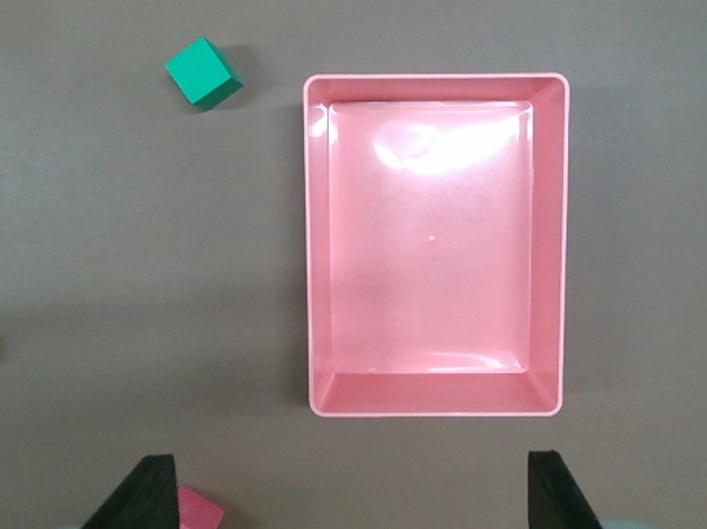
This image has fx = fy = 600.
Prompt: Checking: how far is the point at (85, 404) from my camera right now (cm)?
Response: 70.5

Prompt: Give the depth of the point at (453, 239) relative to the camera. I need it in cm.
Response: 64.1

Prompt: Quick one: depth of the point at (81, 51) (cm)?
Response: 64.8

